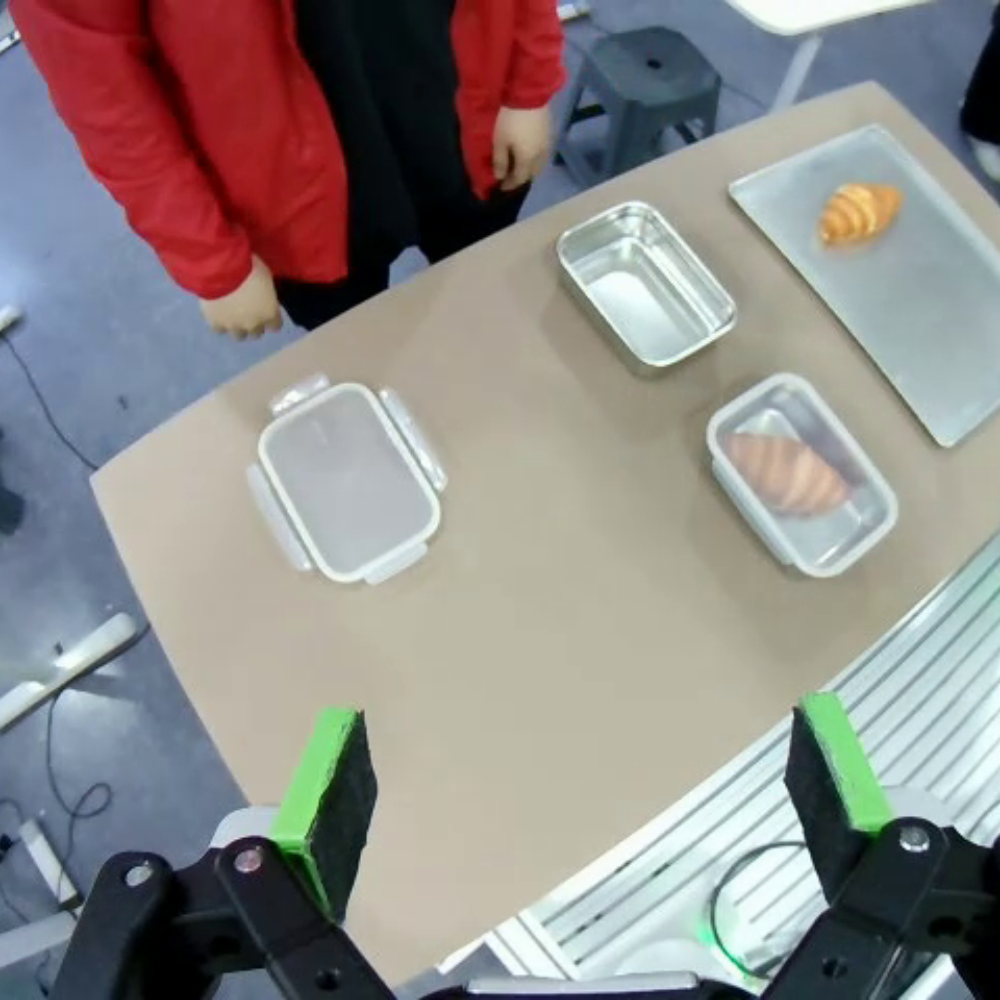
**Ignoring how they appear in the image, which is smaller: the container at (782,407) or the tray at (940,311)?**
The container.

**Assuming the croissant at (786,473) stays put, should the tray at (940,311) be carried down or up in the picture to reach it?**
Down.

**Considering the location of the container at (782,407), what displacement along the camera's left/right, up/down and forward/back would the tray at (940,311) need to reach it?**
24.0 centimetres to the left / 14.2 centimetres down / 9.0 centimetres back.

**Getting the tray at (940,311) to the croissant at (786,473) means moving it which way on screen, right or left?**
Left.

